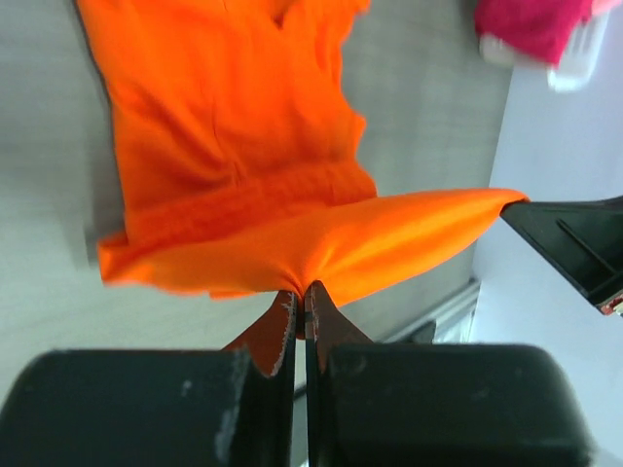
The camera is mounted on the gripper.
Prompt: How far is point x=286, y=304 from me, looking through this camera? I need it in centimeters. No need to be exact.
Response: 11 cm.

Prompt: what is distance of point x=286, y=311 to the camera
I need it in centimeters. No need to be exact.
Response: About 10 cm.

Prompt: quick q: point x=407, y=368 farther from cam than point x=263, y=128? (yes/no)
Response: no

Prompt: What depth would a depth sensor at the camera report for point x=601, y=390? I need it in centimeters. No need to be exact.
Response: 68 cm or so.

Prompt: What's the depth to point x=315, y=205? I need it in centimeters. No need to be exact.
Response: About 32 cm from the camera.

Prompt: Work out how far point x=431, y=36 is from the camera's viewpoint. I need it in centimeters. No need to be exact.
Response: I'd say 44 cm.

Prompt: Any idea how far point x=263, y=128 is from point x=286, y=304? I need it in centimeters. No need to be exact.
Response: Just about 22 cm.

Prompt: I need the actual distance from point x=286, y=311 to point x=431, y=36, not the on-screen one. I need it in centimeters. No need to be exact.
Response: Looks like 44 cm.

